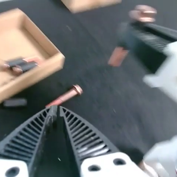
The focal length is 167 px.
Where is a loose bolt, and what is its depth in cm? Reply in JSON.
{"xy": [65, 95], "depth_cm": 33.3}
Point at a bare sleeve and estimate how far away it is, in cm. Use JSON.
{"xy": [15, 102], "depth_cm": 31.0}
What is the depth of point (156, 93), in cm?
36.9
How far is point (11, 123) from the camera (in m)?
0.294
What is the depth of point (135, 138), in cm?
30.8
